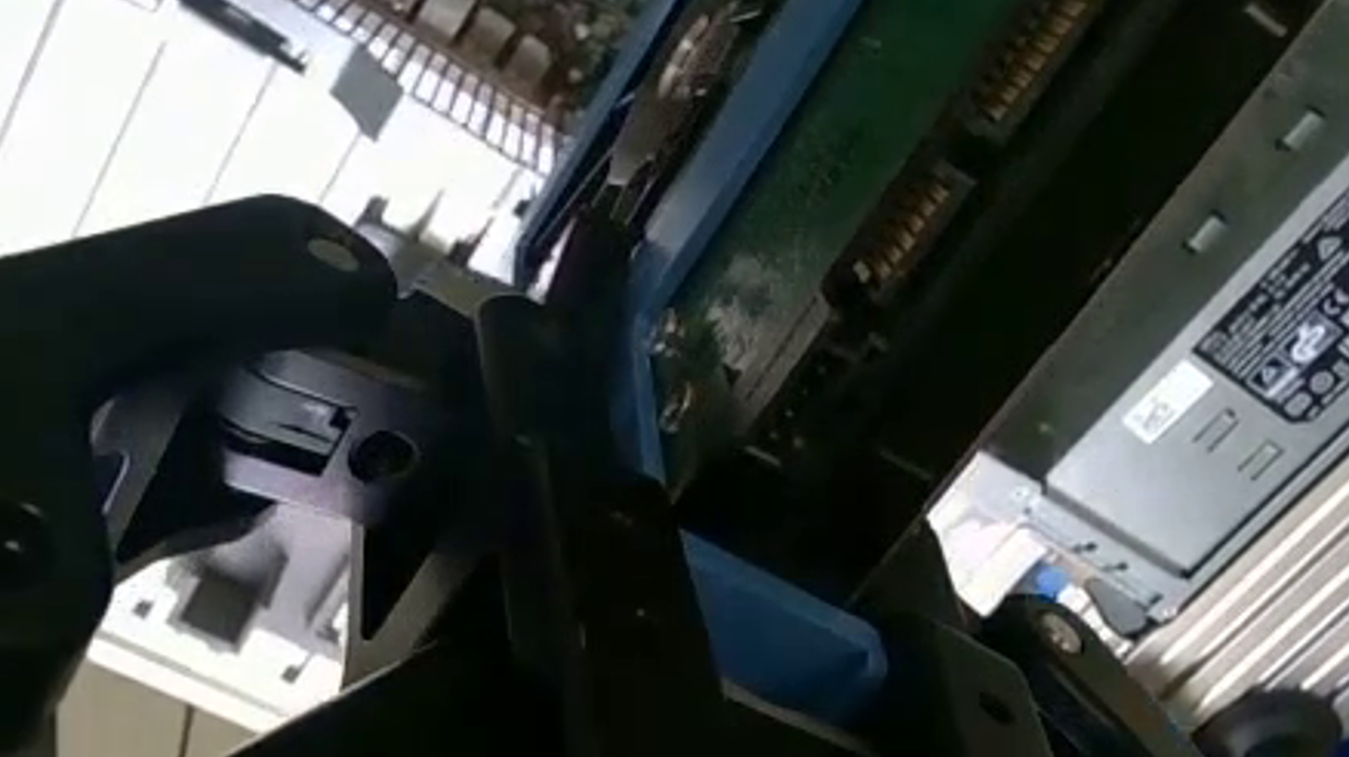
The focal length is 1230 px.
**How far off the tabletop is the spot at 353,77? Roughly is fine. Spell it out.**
Sixteen centimetres.

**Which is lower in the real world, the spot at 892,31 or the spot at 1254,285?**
The spot at 1254,285.

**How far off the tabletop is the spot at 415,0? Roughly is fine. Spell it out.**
Five centimetres.

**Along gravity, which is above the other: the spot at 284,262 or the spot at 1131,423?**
The spot at 284,262.

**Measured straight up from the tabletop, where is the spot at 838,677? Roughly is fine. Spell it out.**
Forty centimetres.

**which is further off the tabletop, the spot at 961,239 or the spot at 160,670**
The spot at 961,239.

